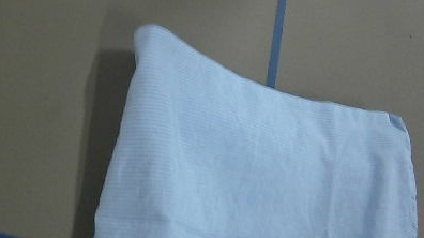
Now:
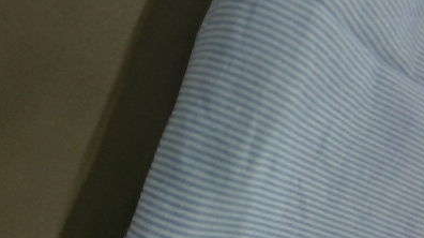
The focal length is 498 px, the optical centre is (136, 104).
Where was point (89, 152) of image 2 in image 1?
out of view
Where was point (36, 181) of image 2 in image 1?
out of view
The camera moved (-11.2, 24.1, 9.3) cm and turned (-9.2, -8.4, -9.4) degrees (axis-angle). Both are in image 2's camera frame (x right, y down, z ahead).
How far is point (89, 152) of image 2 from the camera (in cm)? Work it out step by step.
Match in image 1: out of view, so can't triangulate
Depth by eye ≈ 17.6 cm
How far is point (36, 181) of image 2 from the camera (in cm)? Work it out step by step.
Match in image 1: out of view, so can't triangulate
Depth by eye ≈ 16.9 cm
